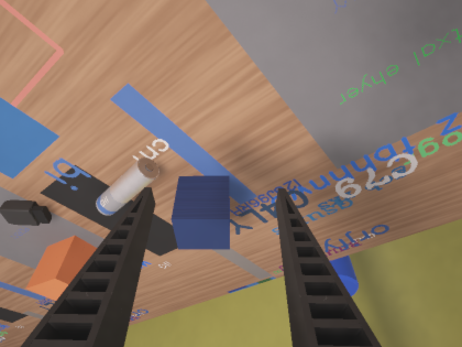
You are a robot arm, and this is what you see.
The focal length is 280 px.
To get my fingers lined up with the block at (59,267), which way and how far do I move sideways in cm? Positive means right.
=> -17
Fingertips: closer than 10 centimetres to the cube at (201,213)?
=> Yes.
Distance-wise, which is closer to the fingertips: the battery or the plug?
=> battery
